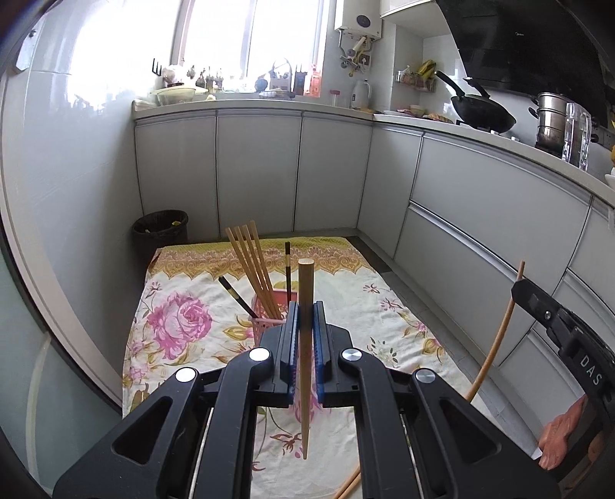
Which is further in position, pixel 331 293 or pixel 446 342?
pixel 446 342

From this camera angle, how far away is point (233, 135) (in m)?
0.947

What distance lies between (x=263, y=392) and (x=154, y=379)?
1.243 feet

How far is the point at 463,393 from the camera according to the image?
31.0 cm

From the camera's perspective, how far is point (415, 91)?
1281 millimetres

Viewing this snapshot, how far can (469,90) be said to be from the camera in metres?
0.933

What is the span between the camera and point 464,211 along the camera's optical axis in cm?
70.7

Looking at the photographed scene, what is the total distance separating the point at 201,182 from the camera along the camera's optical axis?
1.005m

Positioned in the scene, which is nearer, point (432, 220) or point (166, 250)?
point (166, 250)

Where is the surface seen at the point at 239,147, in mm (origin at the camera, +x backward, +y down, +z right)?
(-986, -477, -314)

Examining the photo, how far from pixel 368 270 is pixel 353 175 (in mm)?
776

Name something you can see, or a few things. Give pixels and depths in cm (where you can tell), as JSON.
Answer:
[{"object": "black bin", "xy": [160, 230]}, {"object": "floral cloth", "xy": [185, 323], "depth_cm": 41.8}, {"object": "pink lattice holder", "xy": [265, 326]}, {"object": "thick wooden chopstick", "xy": [306, 284], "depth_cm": 11.6}]

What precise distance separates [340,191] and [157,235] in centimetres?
94.8

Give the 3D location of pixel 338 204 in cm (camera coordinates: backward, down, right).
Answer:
(-132.5, -26.8, 17.6)

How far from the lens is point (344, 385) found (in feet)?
0.218

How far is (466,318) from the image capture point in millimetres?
724

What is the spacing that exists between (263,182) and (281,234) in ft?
1.027
